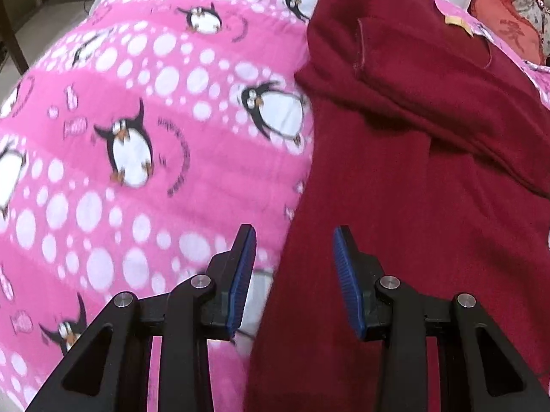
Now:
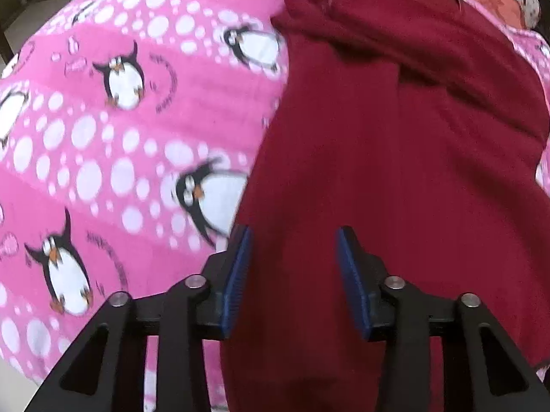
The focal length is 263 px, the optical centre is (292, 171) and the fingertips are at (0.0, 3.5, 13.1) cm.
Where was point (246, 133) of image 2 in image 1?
[267, 226]
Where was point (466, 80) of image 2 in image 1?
[493, 146]
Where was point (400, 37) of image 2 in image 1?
[433, 103]
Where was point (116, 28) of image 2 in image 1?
[119, 80]
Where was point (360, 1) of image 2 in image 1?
[392, 56]
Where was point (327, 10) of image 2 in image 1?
[359, 73]
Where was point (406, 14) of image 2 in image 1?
[438, 70]
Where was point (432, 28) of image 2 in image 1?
[464, 88]
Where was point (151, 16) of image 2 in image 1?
[159, 66]
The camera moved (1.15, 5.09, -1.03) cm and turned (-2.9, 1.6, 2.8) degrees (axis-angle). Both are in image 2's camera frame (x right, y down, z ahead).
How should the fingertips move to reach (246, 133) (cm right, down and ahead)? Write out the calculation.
Same point in image 1: (267, 226)
Lens distortion: small
Without the rotation = (267, 226) rotated by (2.9, -1.6, -2.8) degrees = (262, 214)
Parallax in y = 214 − 133 = 81 px
Pixels from centre = 214 − 171 = 43 px
Depth = (focal length × move down − pixels from centre × move ahead) ÷ parallax = (263 × 5.09 − 43 × (-1.03)) ÷ 81 = (1338.67 − (-44.29)) ÷ 81 = 1382.96 ÷ 81 = 17.1 cm
Right of the camera = (x − centre x) × depth ÷ focal length = (246 − 292) × 17.1 ÷ 263 = -3.0 cm
Down from the camera = (y − centre y) × depth ÷ focal length = (133 − 171) × 17.1 ÷ 263 = -2.5 cm
From the fingertips = (right, down, depth) − fingertips = (-3.0, -2.5, 17.1) − (0.0, 3.5, 13.1) = (-3.0, -6.0, 4.0) cm
Between the fingers? no
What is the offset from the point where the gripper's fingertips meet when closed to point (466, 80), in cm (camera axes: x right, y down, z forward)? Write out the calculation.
Same point in image 1: (493, 146)
Lens distortion: too large to triangulate
Estimated depth ≈ 22.8 cm
Right of the camera ≈ 18.9 cm
Down from the camera ≈ -9.9 cm
From the fingertips = (right, down, depth) − fingertips = (18.9, -9.9, 22.8) − (0.0, 3.5, 13.1) = (18.9, -13.4, 9.7) cm
Between the fingers? no
